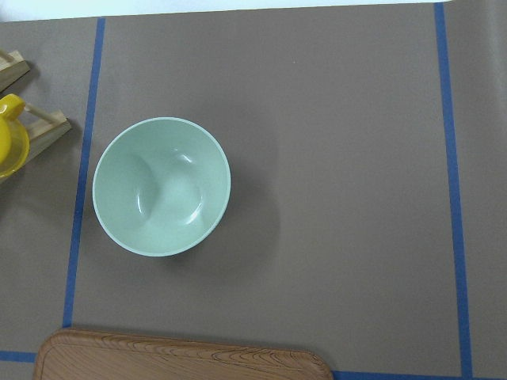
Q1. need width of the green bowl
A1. 133 mm

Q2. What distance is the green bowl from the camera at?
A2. 397 mm

